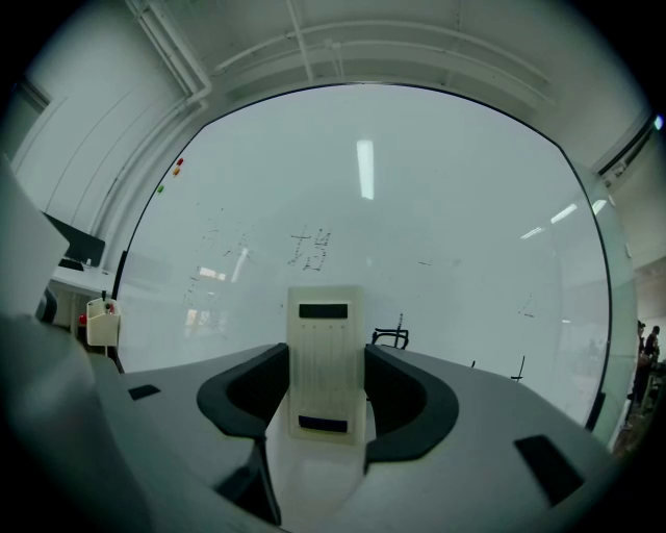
Which is closest to the camera between the surface at column 393, row 271 and the white eraser @ column 324, row 361?
Answer: The white eraser @ column 324, row 361
Estimate how far the white eraser @ column 324, row 361 lies from the surface at column 352, row 183 in the physical scene. (Unit: centimetres)
Answer: 16.7 centimetres
Determine whether the surface at column 189, row 236 or the surface at column 404, row 325 is closer to the camera.
Answer: The surface at column 404, row 325
Distance of the surface at column 393, row 271 relative to the surface at column 454, row 144? (Unit: centimetres)
Answer: 21.1 centimetres
Give me the depth of the surface at column 395, row 192. (Unit: centimetres)
Answer: 14.6 centimetres
From where this photo was taken, how far away is the surface at column 352, row 183? (Unit: centimetres)
Answer: 15.8 centimetres
